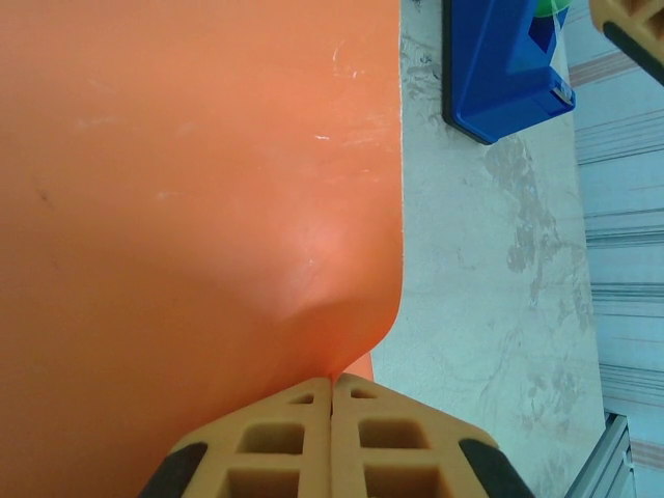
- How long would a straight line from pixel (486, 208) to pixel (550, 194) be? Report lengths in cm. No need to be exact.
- About 14cm
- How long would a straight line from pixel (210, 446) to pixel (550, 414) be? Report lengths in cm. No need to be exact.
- About 41cm
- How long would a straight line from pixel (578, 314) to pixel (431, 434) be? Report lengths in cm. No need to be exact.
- About 46cm
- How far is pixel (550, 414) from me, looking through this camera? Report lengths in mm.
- About 375mm
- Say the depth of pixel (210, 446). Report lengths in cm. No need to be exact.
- About 6cm
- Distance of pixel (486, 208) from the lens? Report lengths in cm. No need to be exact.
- About 31cm
